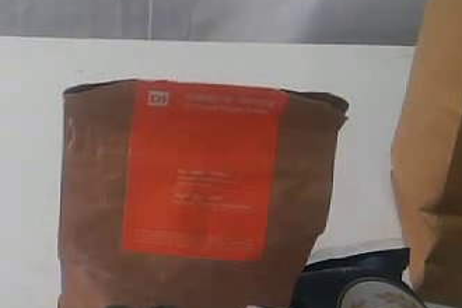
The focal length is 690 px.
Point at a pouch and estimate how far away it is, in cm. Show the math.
Location: (196, 220)
Endpoints: (61, 227), (315, 237)
Span in pixels = √((315 − 61)² + (237 − 227)²) = 254 px
Actual span ≈ 11.8 cm
Depth = focal length × actual span ÷ span in pixels = 690 × 11.8 ÷ 254 = 32.1 cm
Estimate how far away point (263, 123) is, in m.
0.300
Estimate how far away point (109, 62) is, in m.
0.702
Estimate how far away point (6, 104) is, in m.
0.619
